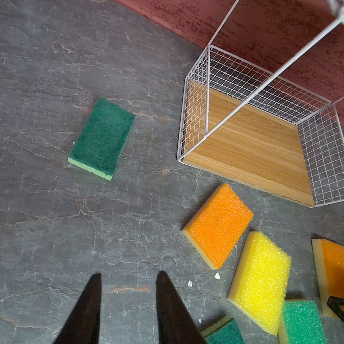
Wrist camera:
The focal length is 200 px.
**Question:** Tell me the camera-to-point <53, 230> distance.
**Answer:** 230 mm

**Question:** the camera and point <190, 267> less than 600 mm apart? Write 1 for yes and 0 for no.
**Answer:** 1

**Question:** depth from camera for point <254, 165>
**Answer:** 426 mm

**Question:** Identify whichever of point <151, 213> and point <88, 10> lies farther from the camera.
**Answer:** point <88, 10>

